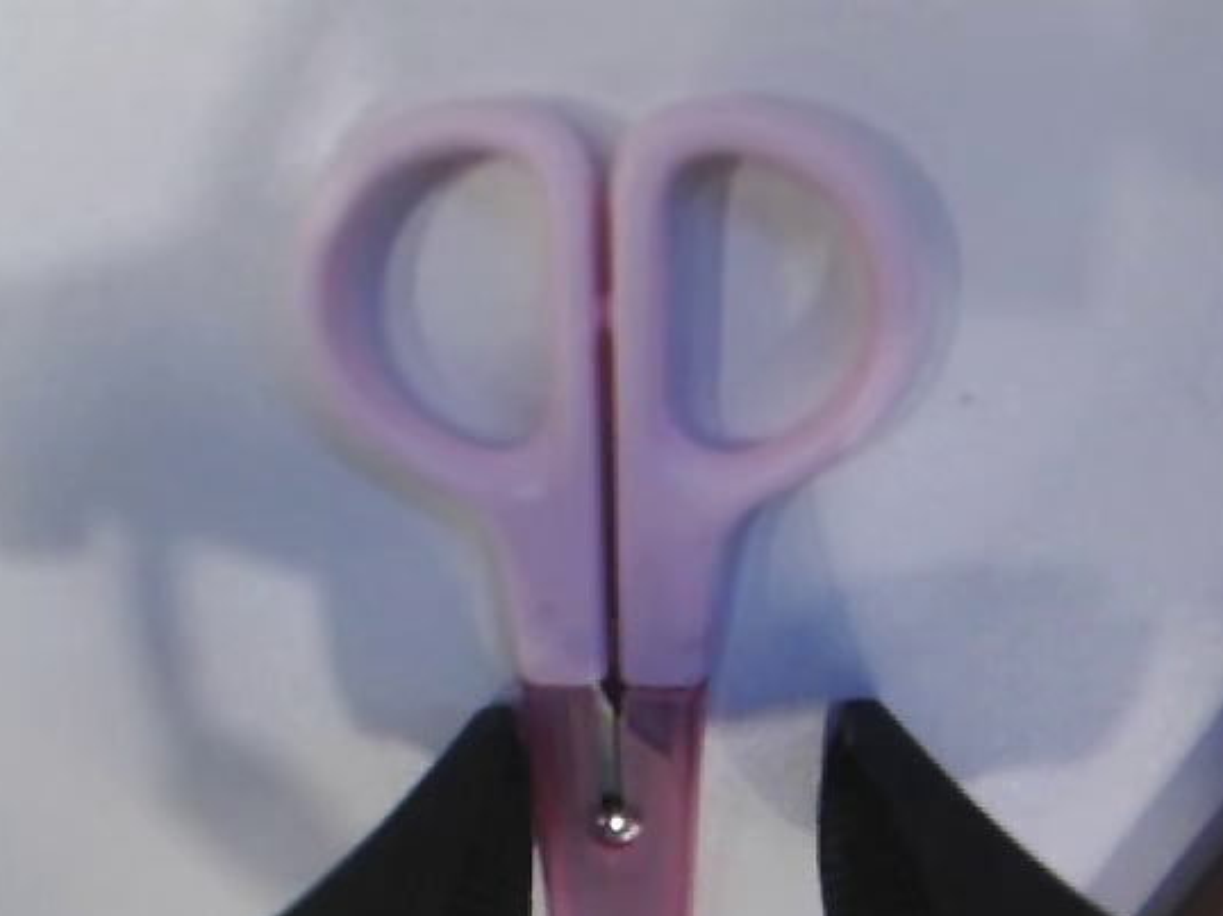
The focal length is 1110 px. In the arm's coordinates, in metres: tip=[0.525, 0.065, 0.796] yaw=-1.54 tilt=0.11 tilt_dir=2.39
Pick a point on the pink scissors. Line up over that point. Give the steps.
Pink scissors: pixel (619, 571)
Going straight down, the gripper lands at: (668, 736)
Gap right in the image: about -0.005 m
Gap up in the image: about 0.023 m
Image right, in the arm's axes = (cos(yaw), sin(yaw)) = (cos(-1.54), sin(-1.54)) = (0.031, -1.000)
Image up, in the arm's axes = (-sin(yaw), cos(yaw)) = (1.000, 0.031)
Move = gap right * image right + gap up * image up = -0.005 * (0.031, -1.000) + 0.023 * (1.000, 0.031) = (0.023, 0.006) m
Target = tip + move = (0.525, 0.065) + (0.023, 0.006) = (0.548, 0.071) m
Length of the move = sqrt(0.023^2 + 0.006^2) = 0.024 m
Lined up already (within 0.02 m)? 0.024 >= 0.02, so no
